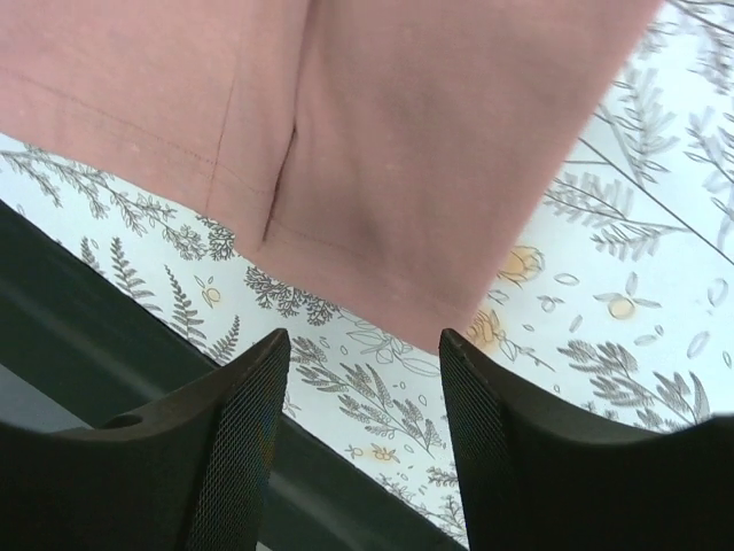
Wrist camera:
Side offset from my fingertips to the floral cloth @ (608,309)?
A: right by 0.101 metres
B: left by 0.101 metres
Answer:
A
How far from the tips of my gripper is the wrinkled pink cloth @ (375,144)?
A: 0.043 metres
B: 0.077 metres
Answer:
B
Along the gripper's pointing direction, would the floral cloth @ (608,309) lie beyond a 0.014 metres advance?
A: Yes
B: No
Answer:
A
